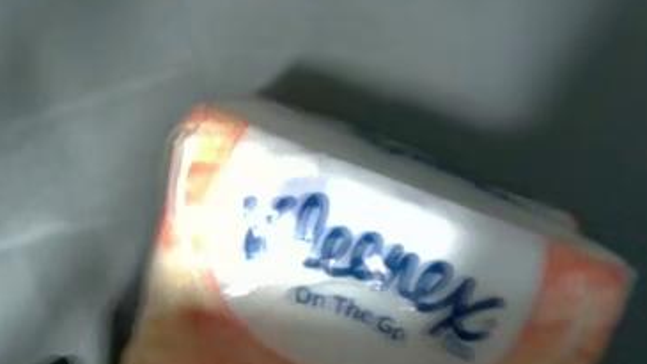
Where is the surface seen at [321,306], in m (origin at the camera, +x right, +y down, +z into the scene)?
(0.000, 0.013, 0.060)

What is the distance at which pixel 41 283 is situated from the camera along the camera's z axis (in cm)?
9.8

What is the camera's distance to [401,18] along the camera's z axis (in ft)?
0.281

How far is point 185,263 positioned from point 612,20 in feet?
0.224

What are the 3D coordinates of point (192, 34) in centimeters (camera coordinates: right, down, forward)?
(-2.0, -2.3, 8.8)

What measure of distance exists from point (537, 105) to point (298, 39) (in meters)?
0.037

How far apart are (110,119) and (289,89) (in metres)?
0.029

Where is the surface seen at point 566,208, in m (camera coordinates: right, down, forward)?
(0.037, 0.004, 0.090)

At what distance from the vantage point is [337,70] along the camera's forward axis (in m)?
0.088

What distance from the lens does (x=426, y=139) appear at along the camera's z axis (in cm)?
8.9

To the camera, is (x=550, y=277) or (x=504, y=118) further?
(x=504, y=118)

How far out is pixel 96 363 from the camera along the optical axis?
101 millimetres

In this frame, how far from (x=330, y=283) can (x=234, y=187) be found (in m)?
0.014

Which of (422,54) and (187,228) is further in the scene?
(422,54)

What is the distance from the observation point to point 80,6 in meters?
0.088

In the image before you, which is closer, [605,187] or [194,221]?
[194,221]

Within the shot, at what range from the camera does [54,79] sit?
0.297ft

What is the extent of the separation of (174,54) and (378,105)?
0.032 m

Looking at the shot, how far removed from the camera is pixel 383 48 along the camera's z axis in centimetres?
8.7

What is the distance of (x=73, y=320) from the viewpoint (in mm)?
99
